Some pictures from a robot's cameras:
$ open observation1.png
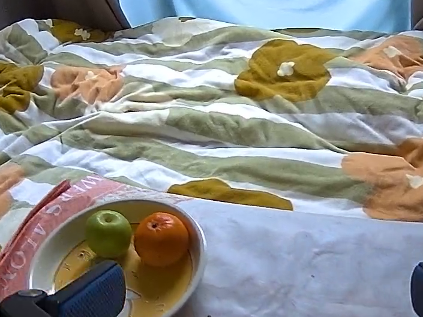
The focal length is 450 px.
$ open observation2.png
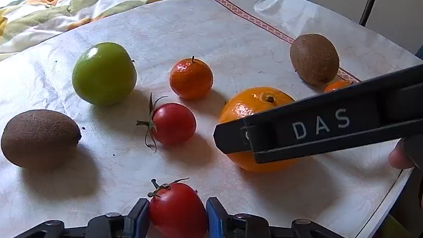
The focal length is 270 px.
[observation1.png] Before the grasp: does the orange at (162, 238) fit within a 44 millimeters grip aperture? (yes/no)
No
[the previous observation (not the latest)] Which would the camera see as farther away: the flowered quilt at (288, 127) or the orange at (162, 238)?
The flowered quilt
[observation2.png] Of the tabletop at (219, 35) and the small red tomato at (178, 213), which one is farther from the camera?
The tabletop
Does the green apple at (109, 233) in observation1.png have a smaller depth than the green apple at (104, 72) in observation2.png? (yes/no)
No
